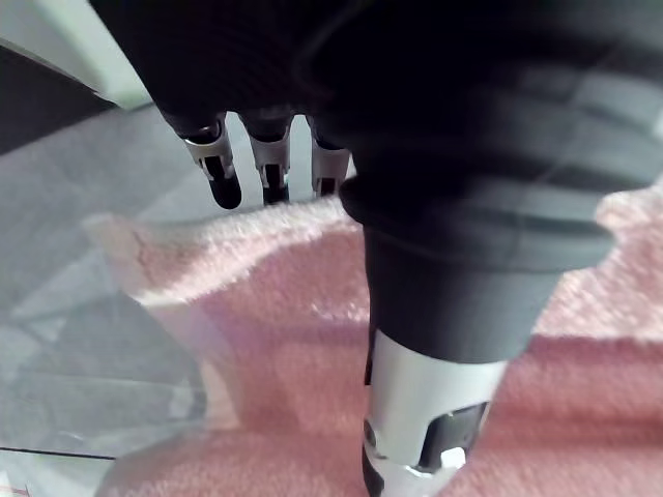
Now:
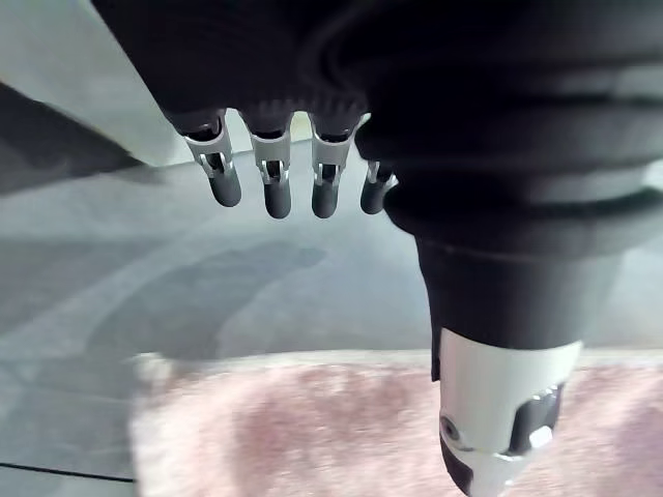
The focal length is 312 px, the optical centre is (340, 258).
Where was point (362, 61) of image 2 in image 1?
on the gripper
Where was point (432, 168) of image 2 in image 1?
on the gripper
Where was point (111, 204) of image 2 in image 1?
[109, 172]
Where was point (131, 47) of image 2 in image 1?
on the gripper
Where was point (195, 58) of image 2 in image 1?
on the gripper
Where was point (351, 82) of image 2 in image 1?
on the gripper
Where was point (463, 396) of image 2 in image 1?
on the gripper
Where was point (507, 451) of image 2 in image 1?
on the gripper
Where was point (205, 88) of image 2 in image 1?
on the gripper
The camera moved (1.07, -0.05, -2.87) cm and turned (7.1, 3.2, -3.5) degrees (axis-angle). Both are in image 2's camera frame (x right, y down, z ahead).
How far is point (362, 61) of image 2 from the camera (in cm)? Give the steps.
Same point in image 1: it moves with the camera, so can't triangulate
Estimated depth: about 5.5 cm
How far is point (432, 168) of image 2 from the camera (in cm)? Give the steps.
Same point in image 1: it moves with the camera, so can't triangulate
Estimated depth: about 5.2 cm
